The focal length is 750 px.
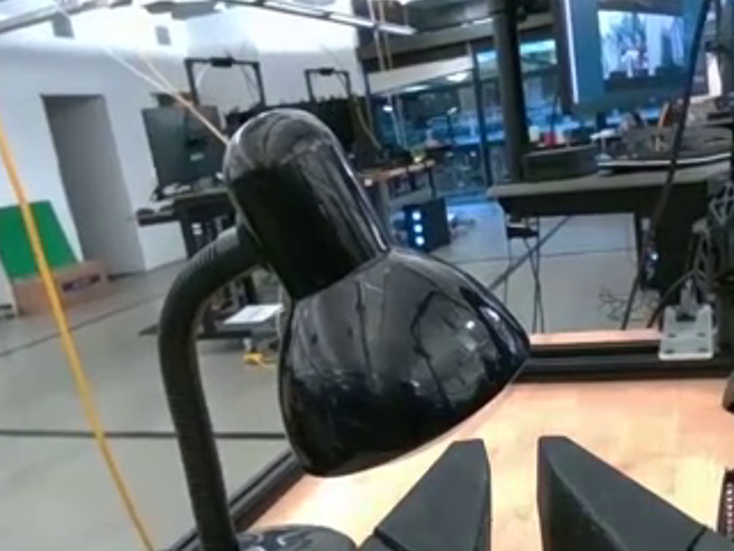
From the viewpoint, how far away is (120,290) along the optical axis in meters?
6.007

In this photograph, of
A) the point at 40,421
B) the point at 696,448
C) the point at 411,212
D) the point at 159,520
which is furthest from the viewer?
the point at 411,212

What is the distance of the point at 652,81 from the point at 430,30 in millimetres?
4484

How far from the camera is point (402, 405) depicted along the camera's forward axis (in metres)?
0.324

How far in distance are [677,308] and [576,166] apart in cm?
66.3

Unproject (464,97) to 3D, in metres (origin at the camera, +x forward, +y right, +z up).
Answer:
(5.191, 0.683, 1.220)

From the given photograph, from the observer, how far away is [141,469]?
2923mm

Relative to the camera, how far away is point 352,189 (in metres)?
0.349

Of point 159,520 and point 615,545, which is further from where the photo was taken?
point 159,520

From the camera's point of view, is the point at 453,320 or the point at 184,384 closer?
the point at 453,320

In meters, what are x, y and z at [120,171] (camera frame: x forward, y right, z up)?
(6.039, -1.900, 0.799)

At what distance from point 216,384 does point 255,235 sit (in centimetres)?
365.9

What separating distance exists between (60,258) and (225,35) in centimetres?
211.3

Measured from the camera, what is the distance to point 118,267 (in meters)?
6.142

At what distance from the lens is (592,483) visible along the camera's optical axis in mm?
84

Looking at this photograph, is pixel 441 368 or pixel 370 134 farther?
pixel 370 134

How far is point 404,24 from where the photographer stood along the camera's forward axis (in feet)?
18.762

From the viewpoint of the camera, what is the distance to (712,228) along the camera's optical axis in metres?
0.651

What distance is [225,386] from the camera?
381.7cm

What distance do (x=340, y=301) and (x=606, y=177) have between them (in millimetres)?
1055

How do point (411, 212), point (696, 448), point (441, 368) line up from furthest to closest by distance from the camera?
point (411, 212), point (696, 448), point (441, 368)

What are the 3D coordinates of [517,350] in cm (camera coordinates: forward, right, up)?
(34.7, 7.2, -3.5)

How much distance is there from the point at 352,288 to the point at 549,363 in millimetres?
456
